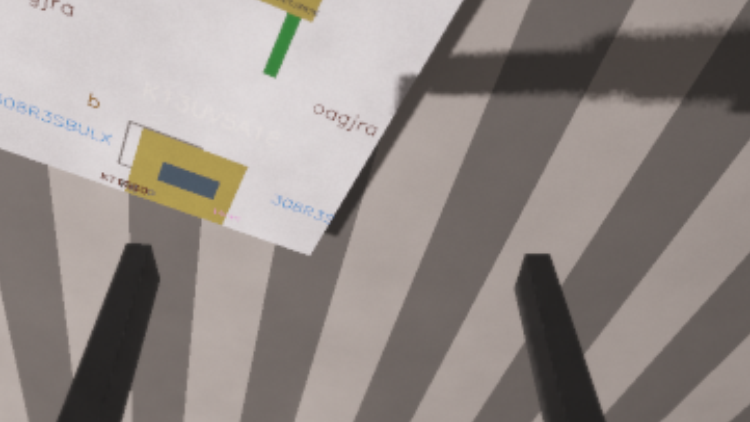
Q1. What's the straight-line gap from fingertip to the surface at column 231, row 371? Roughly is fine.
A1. 18 cm

